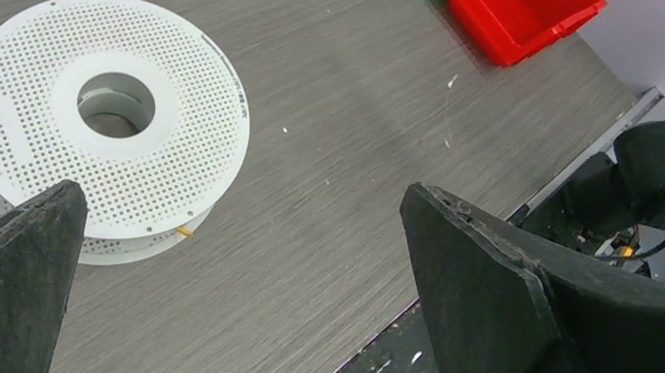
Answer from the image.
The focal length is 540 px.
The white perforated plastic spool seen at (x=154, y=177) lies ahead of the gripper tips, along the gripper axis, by 13 cm.
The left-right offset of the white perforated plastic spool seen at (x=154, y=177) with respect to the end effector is 7 cm to the left.
